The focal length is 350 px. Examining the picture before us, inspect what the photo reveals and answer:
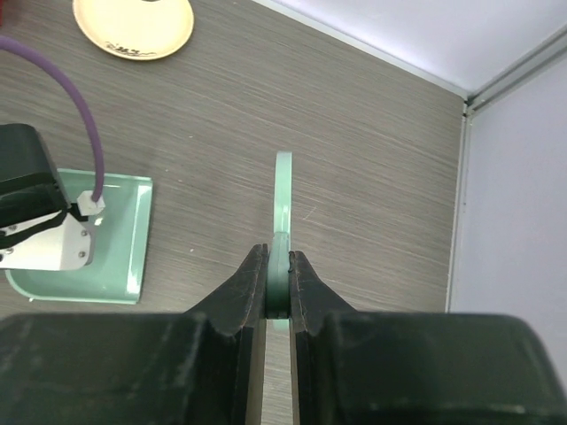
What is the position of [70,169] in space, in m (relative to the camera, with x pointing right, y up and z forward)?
(-0.251, 0.050, 0.402)

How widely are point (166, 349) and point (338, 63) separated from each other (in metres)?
0.600

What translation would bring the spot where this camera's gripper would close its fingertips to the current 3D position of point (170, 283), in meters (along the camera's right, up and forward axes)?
(-0.132, -0.067, 0.259)

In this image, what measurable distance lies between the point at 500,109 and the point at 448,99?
8.9cm

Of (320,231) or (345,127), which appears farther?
(345,127)

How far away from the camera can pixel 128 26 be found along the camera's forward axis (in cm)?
47.2

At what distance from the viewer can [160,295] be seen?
0.402m

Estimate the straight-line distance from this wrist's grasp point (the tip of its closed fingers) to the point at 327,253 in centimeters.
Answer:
33.3

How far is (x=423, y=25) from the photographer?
563 mm

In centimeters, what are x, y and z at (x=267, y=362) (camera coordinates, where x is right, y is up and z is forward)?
(-2.1, -18.1, 41.6)

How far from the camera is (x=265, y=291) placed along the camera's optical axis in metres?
0.108

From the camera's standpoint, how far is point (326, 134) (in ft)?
1.716

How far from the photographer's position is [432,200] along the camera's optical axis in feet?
1.799

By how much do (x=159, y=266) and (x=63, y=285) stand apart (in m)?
0.101

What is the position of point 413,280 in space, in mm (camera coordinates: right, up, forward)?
(186, -99, 502)

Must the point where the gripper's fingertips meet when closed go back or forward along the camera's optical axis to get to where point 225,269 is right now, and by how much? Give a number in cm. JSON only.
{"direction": "forward", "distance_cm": 28.2}

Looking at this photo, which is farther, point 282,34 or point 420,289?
point 282,34

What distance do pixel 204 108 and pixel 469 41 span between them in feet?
1.478

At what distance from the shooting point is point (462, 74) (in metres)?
0.627

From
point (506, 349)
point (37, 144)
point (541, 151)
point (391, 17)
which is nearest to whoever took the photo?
point (506, 349)

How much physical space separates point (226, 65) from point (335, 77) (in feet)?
0.572

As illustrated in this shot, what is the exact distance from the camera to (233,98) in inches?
19.45

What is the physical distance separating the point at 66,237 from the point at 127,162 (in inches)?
6.11

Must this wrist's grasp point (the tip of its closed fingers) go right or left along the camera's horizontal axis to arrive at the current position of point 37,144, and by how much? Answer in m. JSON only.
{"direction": "left", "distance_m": 0.153}

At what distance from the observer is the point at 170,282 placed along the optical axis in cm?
40.9

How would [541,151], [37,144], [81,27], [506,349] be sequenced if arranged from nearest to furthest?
[506,349], [37,144], [81,27], [541,151]

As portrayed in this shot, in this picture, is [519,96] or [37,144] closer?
[37,144]
